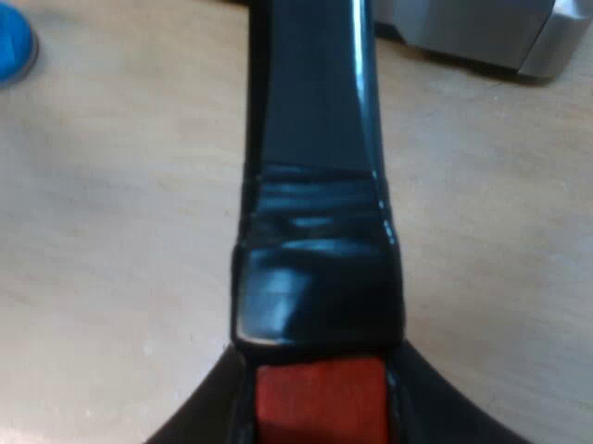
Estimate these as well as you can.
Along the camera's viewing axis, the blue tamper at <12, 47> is 283 mm out.
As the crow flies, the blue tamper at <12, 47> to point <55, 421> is 182 mm.
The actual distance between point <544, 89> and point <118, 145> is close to 224 mm.
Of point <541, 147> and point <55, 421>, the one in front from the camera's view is point <55, 421>.
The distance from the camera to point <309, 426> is 86 mm.
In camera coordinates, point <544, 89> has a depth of 302 mm.
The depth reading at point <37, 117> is 291 mm.
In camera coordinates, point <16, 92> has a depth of 294 mm.
